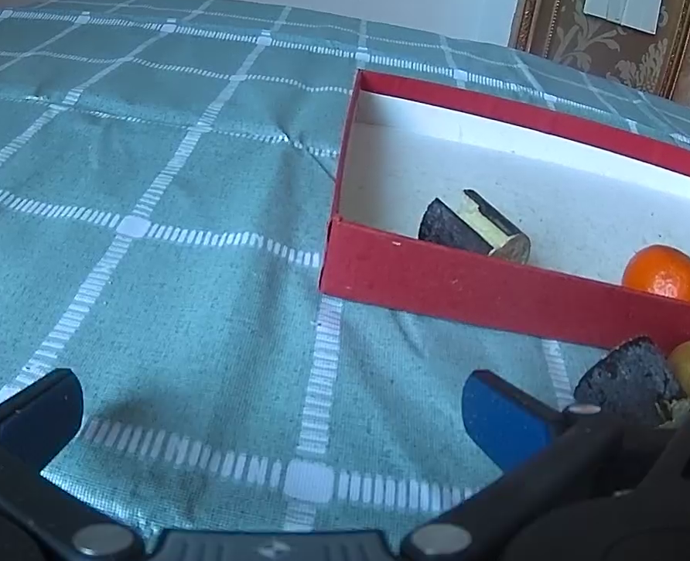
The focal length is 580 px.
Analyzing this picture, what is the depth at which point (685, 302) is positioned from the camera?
0.20m

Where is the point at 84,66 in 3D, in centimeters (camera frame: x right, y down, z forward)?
(-19.0, -15.7, 37.3)

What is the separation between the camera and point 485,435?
13.6 centimetres

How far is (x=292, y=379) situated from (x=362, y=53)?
15.42 inches

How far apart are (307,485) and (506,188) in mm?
224

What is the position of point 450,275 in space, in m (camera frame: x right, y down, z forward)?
(0.038, -0.001, 0.206)

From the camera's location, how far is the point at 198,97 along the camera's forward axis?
0.36 m

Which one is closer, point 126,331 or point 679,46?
point 126,331

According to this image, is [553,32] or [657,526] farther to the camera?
[553,32]

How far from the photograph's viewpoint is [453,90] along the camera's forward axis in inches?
13.86

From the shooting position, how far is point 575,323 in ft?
0.71

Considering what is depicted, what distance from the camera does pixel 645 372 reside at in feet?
0.56

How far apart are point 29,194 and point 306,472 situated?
0.18m

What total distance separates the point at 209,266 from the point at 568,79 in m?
0.53

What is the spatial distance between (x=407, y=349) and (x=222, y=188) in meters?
0.12

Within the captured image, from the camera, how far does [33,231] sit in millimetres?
216

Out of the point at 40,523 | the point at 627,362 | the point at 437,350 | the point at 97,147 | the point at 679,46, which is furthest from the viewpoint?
the point at 679,46

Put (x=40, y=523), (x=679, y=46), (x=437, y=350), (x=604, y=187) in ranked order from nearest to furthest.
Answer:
(x=40, y=523) → (x=437, y=350) → (x=604, y=187) → (x=679, y=46)

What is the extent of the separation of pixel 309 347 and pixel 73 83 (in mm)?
273

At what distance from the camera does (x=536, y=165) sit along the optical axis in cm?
35.7

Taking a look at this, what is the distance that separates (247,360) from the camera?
0.614ft

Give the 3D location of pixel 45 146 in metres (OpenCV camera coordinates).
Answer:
(-0.160, -0.071, 0.273)

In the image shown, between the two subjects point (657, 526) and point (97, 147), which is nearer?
point (657, 526)
